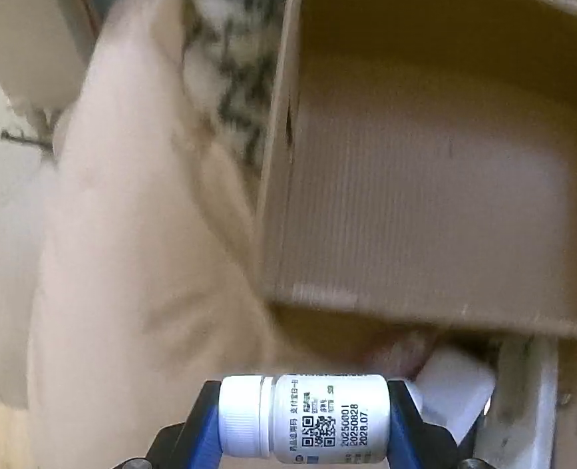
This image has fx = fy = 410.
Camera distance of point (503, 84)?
Its depth is about 27.4 cm.
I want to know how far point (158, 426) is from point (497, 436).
19.5 cm
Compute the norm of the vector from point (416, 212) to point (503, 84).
They're about 13.4 cm apart.
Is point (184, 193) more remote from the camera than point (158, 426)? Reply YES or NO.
YES
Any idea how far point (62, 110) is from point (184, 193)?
~87.2 cm
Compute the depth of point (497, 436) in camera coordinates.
It's 19.1 cm away.
